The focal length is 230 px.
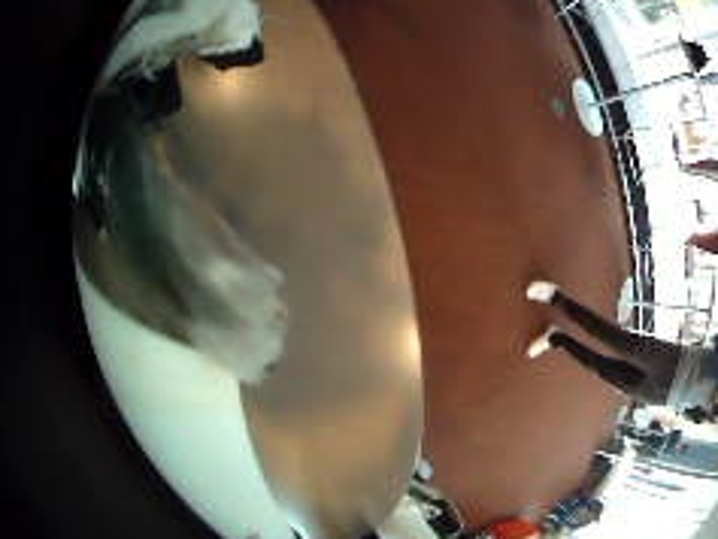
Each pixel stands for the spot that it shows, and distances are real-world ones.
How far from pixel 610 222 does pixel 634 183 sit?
62.4 cm

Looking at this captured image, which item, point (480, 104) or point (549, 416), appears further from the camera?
point (549, 416)

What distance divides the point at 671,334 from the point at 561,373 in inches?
88.19

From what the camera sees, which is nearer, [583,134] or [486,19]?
[486,19]

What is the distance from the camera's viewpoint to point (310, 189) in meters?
0.161

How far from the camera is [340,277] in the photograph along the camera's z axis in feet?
0.572

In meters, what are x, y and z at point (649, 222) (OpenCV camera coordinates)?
(2.911, -0.304, 0.976)

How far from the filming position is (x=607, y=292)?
130.2 cm

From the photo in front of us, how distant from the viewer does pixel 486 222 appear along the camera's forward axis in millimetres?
1015

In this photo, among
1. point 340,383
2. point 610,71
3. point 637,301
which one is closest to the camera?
point 340,383

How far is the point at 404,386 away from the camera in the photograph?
0.197 metres

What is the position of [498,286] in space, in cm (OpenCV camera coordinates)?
(72.1, 12.1, 108.3)

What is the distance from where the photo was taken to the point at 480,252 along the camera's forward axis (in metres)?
1.038

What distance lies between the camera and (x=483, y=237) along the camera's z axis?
40.42 inches

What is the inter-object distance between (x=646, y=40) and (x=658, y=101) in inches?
28.24

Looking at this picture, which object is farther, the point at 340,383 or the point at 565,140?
the point at 565,140

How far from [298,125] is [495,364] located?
144.9 centimetres

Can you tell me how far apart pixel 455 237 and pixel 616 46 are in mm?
2774

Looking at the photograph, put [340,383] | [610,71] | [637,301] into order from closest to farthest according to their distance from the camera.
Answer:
1. [340,383]
2. [610,71]
3. [637,301]

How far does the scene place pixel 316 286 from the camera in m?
0.173

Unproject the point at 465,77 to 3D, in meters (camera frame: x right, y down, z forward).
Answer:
(0.459, -1.044, 0.867)

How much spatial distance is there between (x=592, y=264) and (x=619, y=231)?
0.788m

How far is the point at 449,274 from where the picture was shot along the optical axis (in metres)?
1.033
